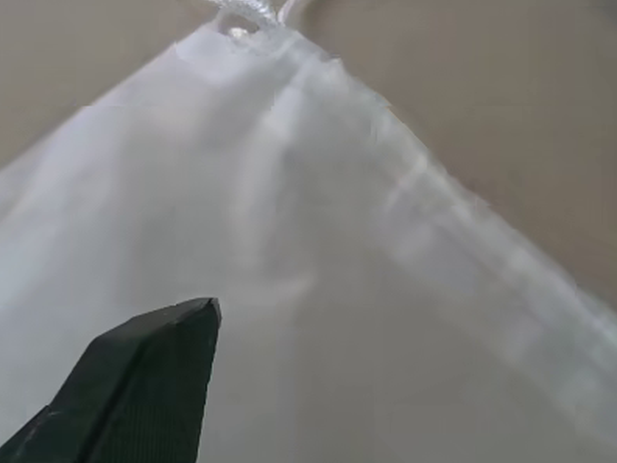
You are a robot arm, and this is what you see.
Operator: What depth does the camera see the spot at pixel (x=153, y=340) at?
a: 13.3 centimeters b: 7.8 centimeters
Robot: b
Operator: What's the camera depth reading for the spot at pixel (x=421, y=170)?
a: 36.8 centimeters b: 8.6 centimeters c: 17.7 centimeters
Robot: c
Operator: Out of the spot at pixel (x=59, y=217) and the spot at pixel (x=200, y=318), which is closer in?
a: the spot at pixel (x=59, y=217) b: the spot at pixel (x=200, y=318)
Robot: b
Operator: For this image, is the spot at pixel (x=144, y=195) less than 30 centimeters away from the camera?
a: No b: Yes
Robot: b
Operator: please estimate depth for the spot at pixel (x=538, y=8)
a: 52.2 centimeters b: 20.7 centimeters c: 32.9 centimeters d: 13.1 centimeters
Robot: b
